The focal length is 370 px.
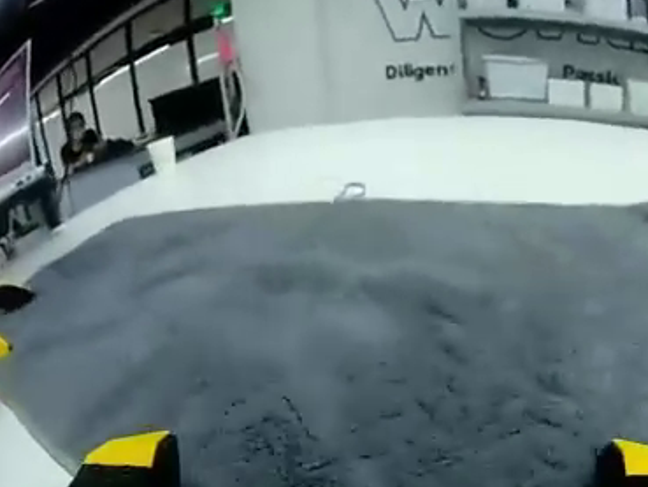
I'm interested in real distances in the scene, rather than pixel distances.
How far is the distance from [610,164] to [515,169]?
0.21 m

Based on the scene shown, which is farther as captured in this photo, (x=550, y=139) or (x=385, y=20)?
(x=385, y=20)

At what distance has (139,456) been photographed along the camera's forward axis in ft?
0.28

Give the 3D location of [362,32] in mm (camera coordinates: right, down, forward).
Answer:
(178, -1206, 1870)

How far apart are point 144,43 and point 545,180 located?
12.130ft

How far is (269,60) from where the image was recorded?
2.13 m

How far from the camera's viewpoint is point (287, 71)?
6.963ft

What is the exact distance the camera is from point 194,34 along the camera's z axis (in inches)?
95.20

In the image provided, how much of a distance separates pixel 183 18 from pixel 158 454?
10.140 feet

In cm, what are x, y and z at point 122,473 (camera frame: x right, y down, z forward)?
(-5.7, 5.9, 7.5)

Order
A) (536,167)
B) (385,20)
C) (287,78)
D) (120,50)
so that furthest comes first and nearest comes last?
(120,50)
(287,78)
(385,20)
(536,167)

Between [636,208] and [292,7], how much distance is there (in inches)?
87.81

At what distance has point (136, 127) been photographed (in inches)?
106.73

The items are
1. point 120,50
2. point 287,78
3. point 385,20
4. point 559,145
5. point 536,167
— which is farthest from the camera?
point 120,50

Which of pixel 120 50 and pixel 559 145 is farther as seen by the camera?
pixel 120 50

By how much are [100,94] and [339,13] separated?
9.381 feet

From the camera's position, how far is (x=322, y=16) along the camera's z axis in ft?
6.28

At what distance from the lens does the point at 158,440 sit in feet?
0.31

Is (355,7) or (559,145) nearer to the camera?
(559,145)

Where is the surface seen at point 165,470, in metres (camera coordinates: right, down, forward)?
(-0.049, 0.064, 0.087)

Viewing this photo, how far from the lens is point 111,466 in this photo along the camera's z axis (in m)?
0.08

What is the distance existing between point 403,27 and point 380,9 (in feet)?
0.56

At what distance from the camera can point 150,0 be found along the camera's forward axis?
104.92 inches
